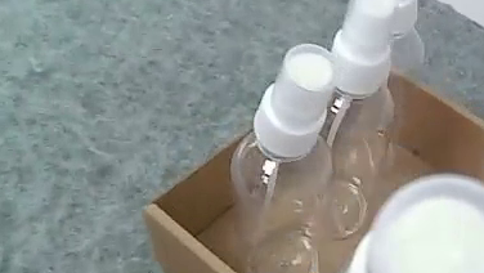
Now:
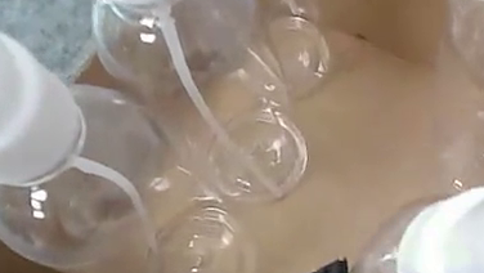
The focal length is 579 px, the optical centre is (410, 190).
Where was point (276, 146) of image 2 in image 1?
[346, 204]
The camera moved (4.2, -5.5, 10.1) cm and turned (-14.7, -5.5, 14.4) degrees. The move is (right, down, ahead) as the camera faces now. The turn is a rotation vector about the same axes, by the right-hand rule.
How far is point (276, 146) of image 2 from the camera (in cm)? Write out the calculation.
Match in image 1: (346, 204)
Lens distortion: small
Corrected for the turn = (346, 204) rotated by (14.7, 5.5, -14.4) degrees = (387, 64)
Disparity in x = 387 - 276 = 111 px
Pixels from centre = 387 - 410 = -23 px
Depth = (focal length * move right - pixels from centre * move ahead) / disparity = (579 * 4.2 - (-23) * 10.1) / 111 = (2431.8 - (-232.3)) / 111 = 2664.1 / 111 = 24.0 cm
